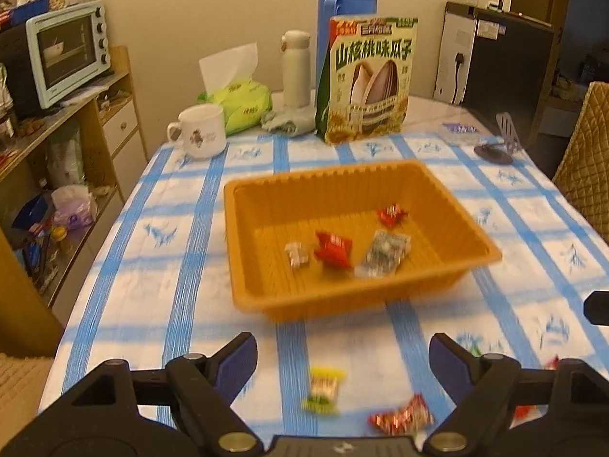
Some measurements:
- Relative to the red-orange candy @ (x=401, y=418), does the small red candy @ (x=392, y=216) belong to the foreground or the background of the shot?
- the background
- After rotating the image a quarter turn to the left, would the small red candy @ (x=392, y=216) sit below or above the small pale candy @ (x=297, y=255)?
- above
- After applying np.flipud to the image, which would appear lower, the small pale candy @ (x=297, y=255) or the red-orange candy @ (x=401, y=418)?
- the small pale candy
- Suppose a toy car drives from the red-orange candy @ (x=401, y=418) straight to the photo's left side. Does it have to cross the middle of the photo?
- yes
